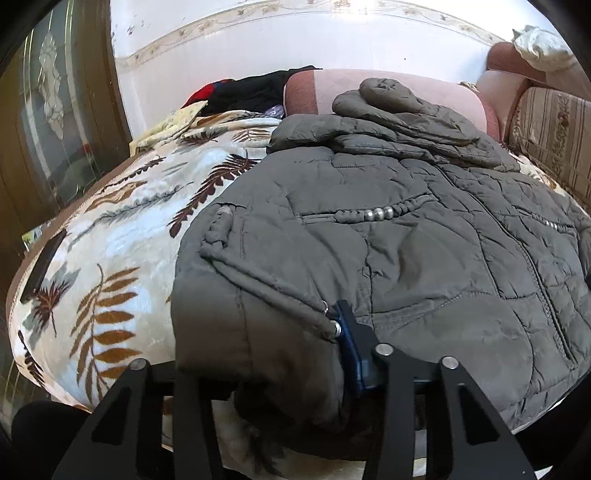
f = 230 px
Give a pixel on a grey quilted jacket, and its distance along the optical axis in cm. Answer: column 406, row 236, 14.3 centimeters
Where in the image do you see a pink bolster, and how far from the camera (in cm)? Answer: column 318, row 91, 56.7 centimeters
